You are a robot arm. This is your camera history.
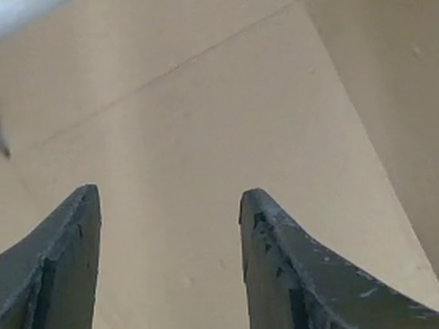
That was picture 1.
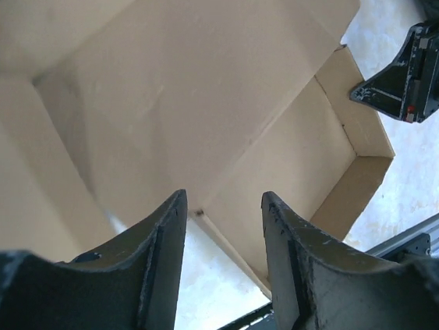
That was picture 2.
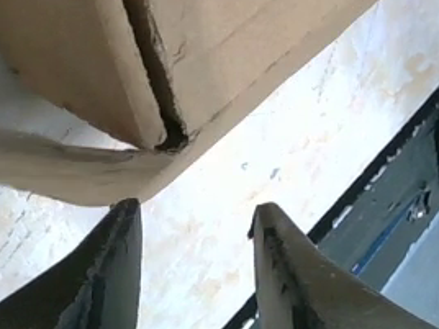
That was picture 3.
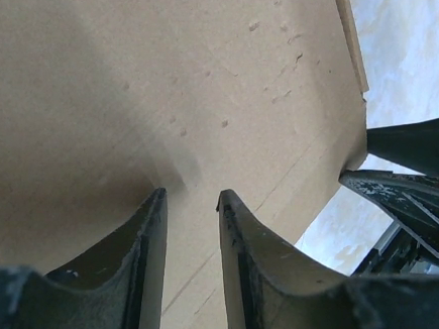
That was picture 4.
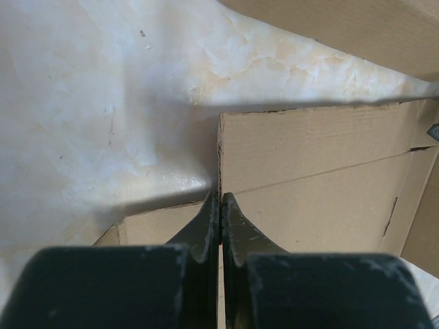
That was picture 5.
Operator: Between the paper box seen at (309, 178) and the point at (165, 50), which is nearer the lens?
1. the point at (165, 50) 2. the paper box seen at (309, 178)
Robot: 1
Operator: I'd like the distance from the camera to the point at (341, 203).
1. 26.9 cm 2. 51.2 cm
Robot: 1
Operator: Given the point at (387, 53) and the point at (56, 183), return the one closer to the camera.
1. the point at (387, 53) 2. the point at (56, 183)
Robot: 2
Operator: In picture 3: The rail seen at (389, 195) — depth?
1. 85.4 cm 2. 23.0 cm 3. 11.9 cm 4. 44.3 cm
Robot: 4
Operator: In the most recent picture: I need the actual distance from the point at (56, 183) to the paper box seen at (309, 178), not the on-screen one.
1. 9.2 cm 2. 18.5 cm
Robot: 2
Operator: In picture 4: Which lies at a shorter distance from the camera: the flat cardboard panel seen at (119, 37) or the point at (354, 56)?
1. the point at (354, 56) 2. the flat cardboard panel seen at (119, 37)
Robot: 2
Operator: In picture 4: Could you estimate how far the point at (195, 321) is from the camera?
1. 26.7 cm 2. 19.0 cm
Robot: 2
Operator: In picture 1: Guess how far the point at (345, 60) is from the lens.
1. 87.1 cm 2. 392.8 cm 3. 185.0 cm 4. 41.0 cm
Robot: 4
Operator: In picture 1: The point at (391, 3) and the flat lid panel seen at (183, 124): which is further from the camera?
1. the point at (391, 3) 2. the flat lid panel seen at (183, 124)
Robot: 1
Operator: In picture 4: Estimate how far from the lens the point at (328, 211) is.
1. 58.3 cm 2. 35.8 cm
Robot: 2
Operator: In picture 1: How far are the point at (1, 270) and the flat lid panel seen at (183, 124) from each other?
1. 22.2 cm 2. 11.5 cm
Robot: 1
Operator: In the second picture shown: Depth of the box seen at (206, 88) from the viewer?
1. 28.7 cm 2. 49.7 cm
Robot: 1
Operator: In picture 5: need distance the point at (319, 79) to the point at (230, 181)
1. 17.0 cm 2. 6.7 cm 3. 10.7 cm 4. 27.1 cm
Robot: 3
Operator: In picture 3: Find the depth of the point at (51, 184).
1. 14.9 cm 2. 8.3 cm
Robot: 1
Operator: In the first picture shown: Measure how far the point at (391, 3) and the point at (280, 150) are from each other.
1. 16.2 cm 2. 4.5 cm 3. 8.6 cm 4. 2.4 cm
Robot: 1
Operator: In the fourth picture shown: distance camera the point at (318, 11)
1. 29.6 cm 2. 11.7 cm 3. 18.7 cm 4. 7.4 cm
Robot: 3
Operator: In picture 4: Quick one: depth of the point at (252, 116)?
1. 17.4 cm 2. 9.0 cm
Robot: 1
